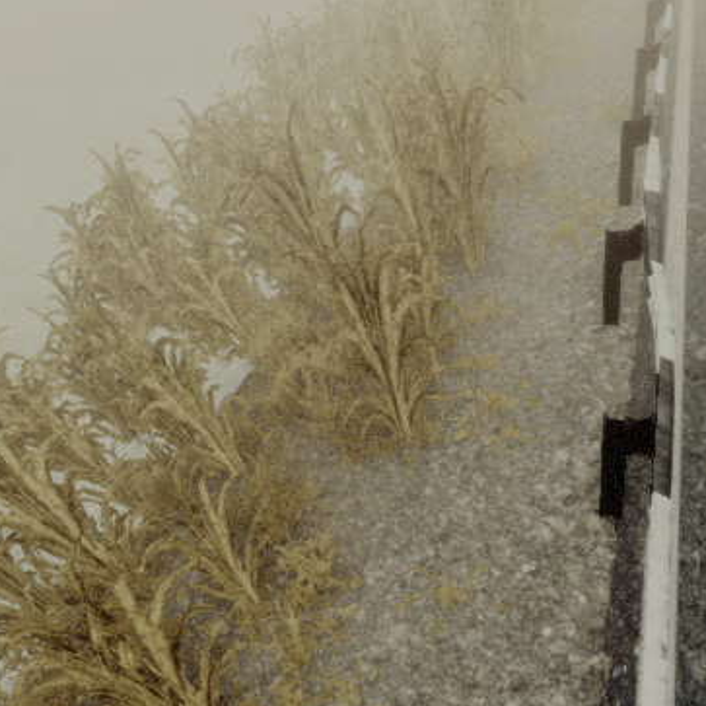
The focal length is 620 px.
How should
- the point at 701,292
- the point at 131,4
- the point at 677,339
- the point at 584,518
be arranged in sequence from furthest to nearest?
the point at 131,4, the point at 701,292, the point at 677,339, the point at 584,518

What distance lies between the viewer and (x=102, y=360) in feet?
17.5

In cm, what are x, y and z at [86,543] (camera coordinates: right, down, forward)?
(-177, 128, 414)

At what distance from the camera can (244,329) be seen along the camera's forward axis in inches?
229

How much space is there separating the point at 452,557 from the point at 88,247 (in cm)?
503

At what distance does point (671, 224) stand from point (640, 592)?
3859 millimetres

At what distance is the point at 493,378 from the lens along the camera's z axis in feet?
16.8

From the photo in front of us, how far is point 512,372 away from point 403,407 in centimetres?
116

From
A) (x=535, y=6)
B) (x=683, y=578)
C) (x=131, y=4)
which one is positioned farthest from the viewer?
(x=131, y=4)

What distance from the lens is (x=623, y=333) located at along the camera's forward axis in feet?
16.8

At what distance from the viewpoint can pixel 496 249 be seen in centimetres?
656

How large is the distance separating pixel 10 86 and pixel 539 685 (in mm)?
27561

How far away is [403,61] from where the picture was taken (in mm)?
8738

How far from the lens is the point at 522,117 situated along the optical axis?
894cm

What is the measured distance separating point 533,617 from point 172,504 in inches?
115

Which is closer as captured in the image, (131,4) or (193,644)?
(193,644)

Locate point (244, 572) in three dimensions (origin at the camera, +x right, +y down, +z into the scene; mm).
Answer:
(-674, 1379, 3863)

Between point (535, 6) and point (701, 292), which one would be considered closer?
point (701, 292)

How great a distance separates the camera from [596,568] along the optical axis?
3649 millimetres

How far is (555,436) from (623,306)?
5.18 ft

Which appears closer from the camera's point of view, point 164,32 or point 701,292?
point 701,292

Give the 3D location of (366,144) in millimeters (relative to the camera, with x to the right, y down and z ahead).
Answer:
(161, -2279, 6917)

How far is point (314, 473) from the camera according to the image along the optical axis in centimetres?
481
